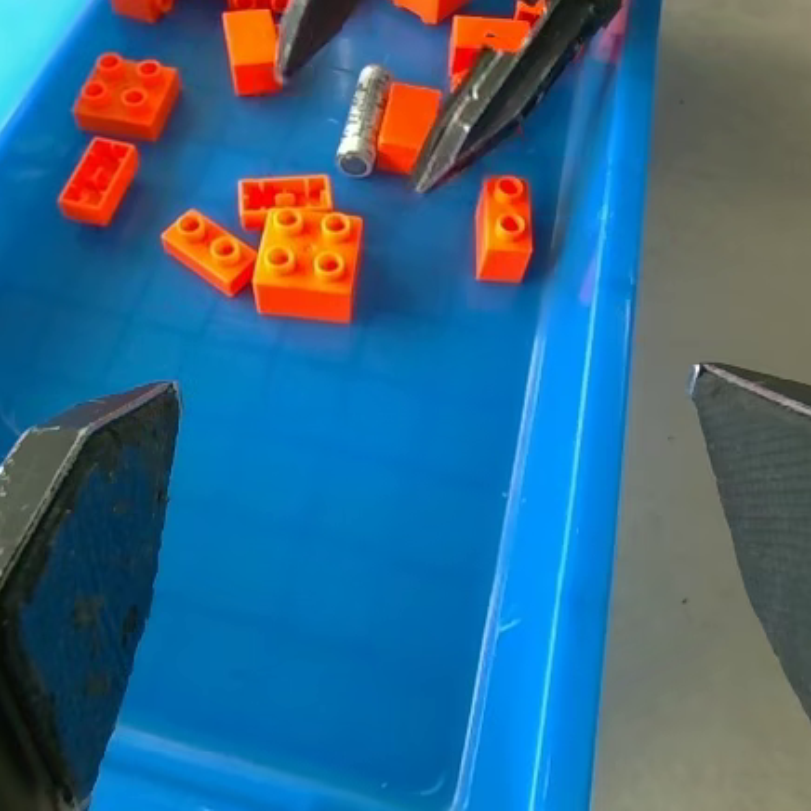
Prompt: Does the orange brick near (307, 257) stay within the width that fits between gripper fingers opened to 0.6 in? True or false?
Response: False

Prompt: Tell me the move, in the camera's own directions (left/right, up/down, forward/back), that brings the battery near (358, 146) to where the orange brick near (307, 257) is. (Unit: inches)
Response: Left: 0.6 in, down: 1.6 in, back: 1.0 in

